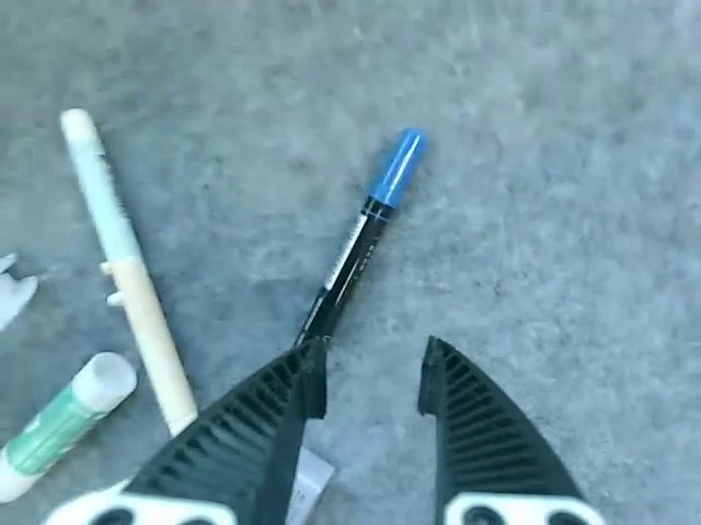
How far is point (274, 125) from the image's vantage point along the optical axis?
0.183 metres

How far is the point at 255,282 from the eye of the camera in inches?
7.39

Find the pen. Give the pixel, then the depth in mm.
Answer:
(357, 240), 169 mm

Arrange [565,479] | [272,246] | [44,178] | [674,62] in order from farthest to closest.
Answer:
[44,178] > [272,246] > [674,62] > [565,479]

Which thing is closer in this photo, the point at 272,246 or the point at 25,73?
the point at 272,246

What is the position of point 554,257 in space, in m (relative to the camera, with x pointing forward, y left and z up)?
(0.160, -0.062, 0.002)

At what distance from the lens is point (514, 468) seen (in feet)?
0.282

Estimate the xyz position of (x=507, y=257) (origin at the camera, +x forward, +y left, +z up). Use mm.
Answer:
(164, -48, 2)

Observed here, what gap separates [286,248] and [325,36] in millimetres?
78

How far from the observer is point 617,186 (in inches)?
6.09

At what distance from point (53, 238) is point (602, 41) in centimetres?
22.2

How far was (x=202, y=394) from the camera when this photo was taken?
0.196 m

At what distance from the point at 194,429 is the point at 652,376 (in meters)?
0.137

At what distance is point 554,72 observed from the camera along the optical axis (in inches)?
6.23

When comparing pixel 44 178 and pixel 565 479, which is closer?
pixel 565 479

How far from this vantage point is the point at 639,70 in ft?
0.499

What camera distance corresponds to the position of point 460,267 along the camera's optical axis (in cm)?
16.8

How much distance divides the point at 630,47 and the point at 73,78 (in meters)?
0.210
